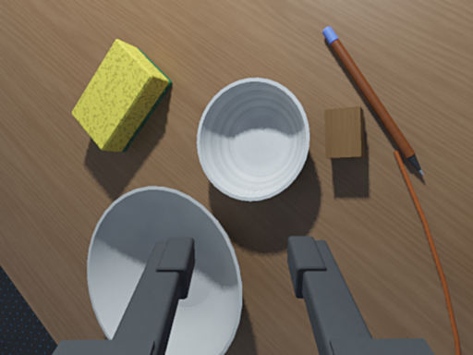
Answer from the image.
The alignment correction needed for the block at (344,132) in the end effector's frame is eighty-four millimetres to the right and sixteen millimetres up.
Relative to the jaws, the side-to-side position of the pen at (371,98) is one hundred seven millimetres to the right.
The bowl at (253,139) sits three hundred fifty millimetres from the camera.
The sideways correction needed to align the end effector with the bowl at (131,251) is one hundred eighteen millimetres to the left.
